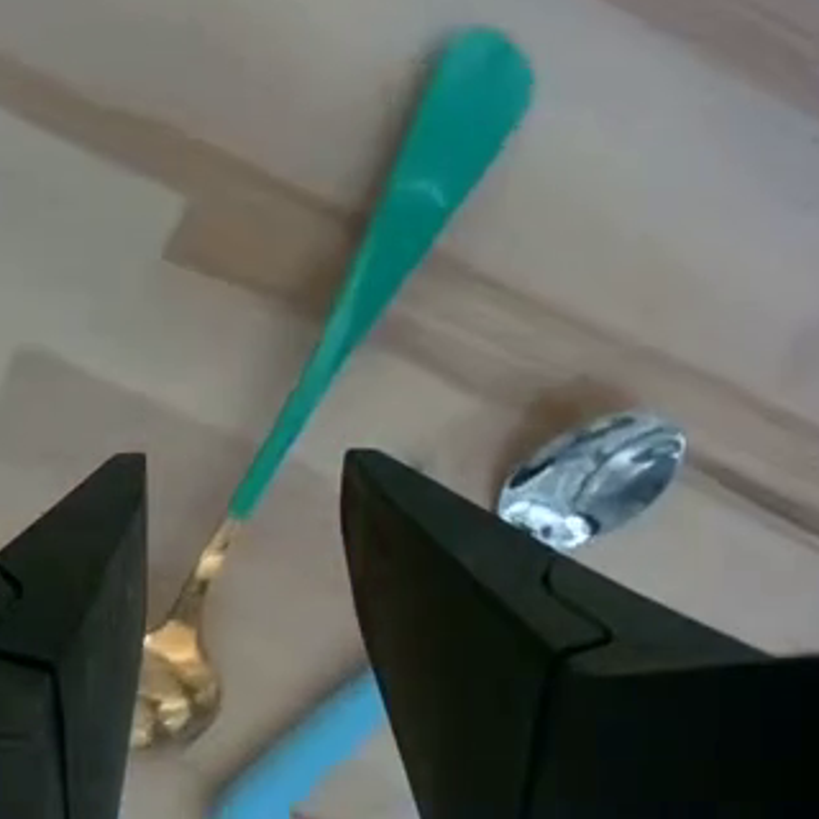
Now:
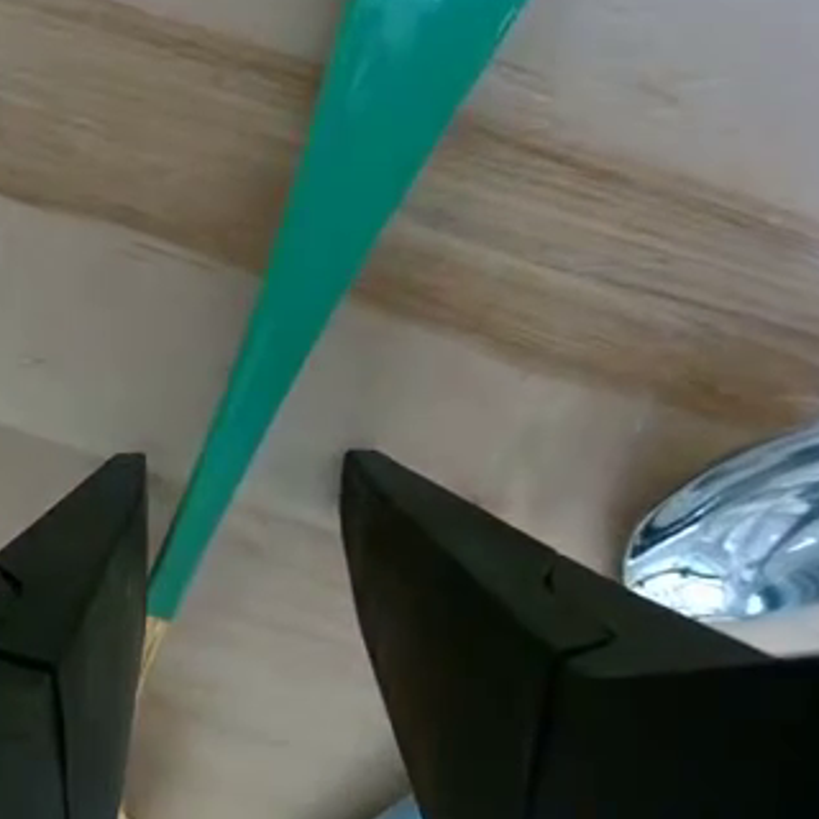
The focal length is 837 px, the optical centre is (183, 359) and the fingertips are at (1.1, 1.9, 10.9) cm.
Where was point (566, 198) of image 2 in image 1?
[480, 299]
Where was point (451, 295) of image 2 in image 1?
[417, 343]
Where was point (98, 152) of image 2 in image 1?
[238, 247]
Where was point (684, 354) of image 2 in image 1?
[535, 388]
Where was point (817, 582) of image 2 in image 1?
[607, 510]
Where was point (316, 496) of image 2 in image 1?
[329, 458]
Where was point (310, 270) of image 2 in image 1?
[345, 319]
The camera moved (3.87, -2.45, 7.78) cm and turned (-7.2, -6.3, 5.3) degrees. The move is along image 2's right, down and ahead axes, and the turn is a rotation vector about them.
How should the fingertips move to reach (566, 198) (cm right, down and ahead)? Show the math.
Same point in image 1: (480, 299)
Lens distortion: small
Corrected for the turn = (480, 299) rotated by (7.2, 6.3, -5.3) degrees = (583, 153)
Parallax in y = 153 - 198 = -45 px
Pixels from centre = 153 - 359 = -206 px
Depth = (focal length * move down - pixels from centre * move ahead) / parallax = (837 * (-2.45) - (-206) * 7.78) / (-45) = (-2050.65 - (-1602.68)) / (-45) = -447.97 / (-45) = 10.0 cm
Right of the camera = (x - centre x) * depth / focal length = (566 - 183) * 10.0 / 837 = 4.6 cm
Down from the camera = (y - centre y) * depth / focal length = (198 - 359) * 10.0 / 837 = -1.9 cm
From the fingertips = (right, down, depth) - fingertips = (4.6, -1.9, 10.0) - (1.1, 1.9, 10.9) = (3.5, -3.8, -0.9) cm
Is that point where the fingertips would close? no
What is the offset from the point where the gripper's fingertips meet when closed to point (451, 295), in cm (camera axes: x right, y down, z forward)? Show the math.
Same point in image 1: (417, 343)
Lens distortion: small
Corrected for the turn = (417, 343) rotated by (7.2, 6.3, -5.3) degrees = (516, 207)
Parallax in y = 207 - 295 = -88 px
Pixels from centre = 207 - 359 = -152 px
Depth = (focal length * move down - pixels from centre * move ahead) / parallax = (837 * (-2.45) - (-152) * 7.78) / (-88) = (-2050.65 - (-1182.56)) / (-88) = -868.09 / (-88) = 9.9 cm
Right of the camera = (x - centre x) * depth / focal length = (451 - 183) * 9.9 / 837 = 3.2 cm
Down from the camera = (y - centre y) * depth / focal length = (295 - 359) * 9.9 / 837 = -0.8 cm
From the fingertips = (right, down, depth) - fingertips = (3.2, -0.8, 9.9) - (1.1, 1.9, 10.9) = (2.1, -2.7, -1.0) cm
Is that point where the fingertips would close? no
